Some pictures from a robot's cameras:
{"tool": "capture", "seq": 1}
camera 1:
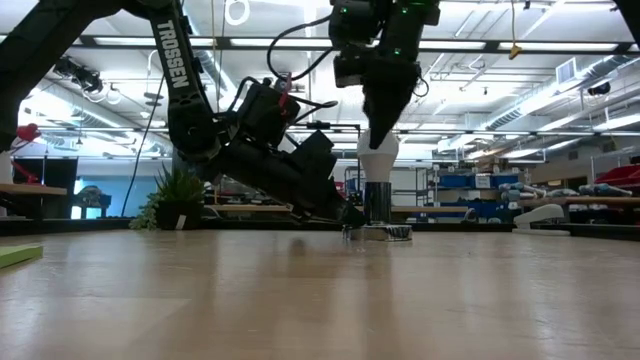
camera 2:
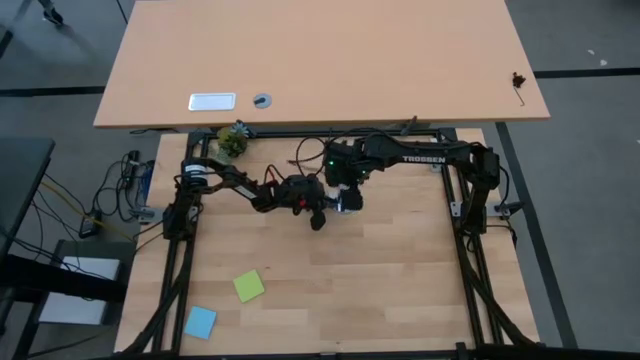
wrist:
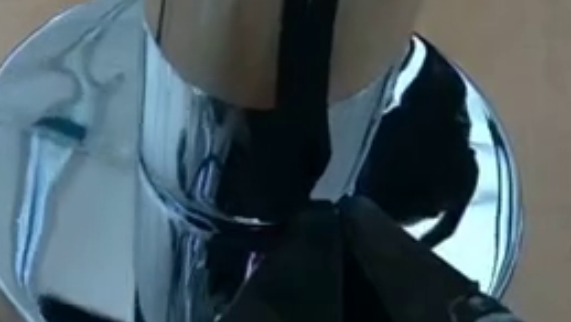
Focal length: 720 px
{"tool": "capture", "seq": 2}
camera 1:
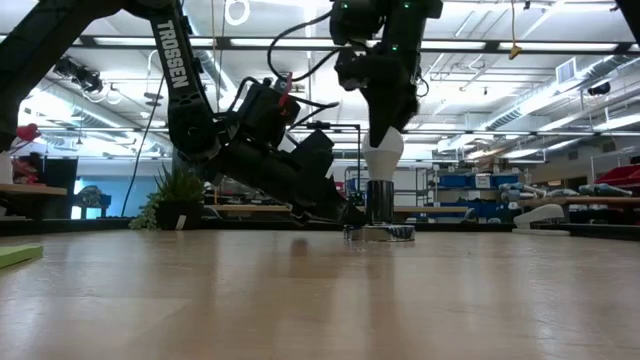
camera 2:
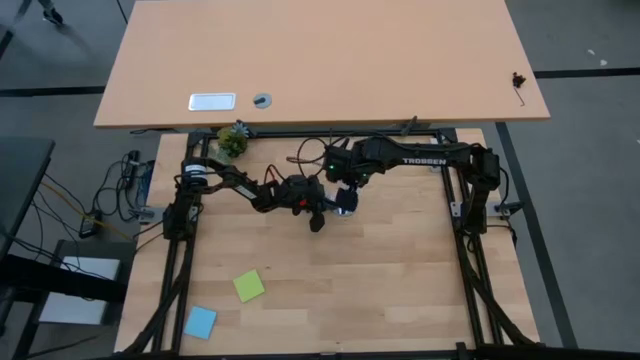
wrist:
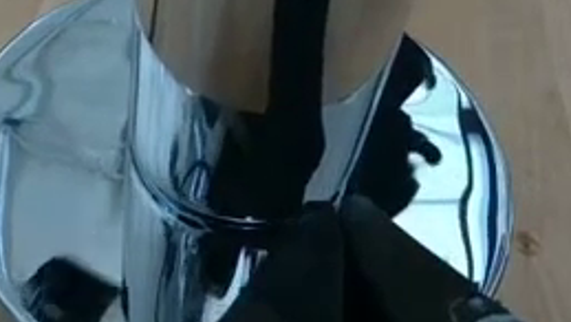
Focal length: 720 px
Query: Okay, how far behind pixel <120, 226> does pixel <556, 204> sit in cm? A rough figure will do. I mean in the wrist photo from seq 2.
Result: 4 centimetres
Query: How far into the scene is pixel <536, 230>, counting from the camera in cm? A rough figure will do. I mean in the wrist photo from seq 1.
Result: 15 centimetres
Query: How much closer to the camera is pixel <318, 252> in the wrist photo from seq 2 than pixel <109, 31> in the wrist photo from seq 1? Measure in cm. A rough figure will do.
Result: 6 centimetres
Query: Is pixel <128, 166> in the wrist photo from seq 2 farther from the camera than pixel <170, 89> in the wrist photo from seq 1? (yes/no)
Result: Yes
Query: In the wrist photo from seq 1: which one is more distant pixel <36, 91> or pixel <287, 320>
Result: Pixel <36, 91>
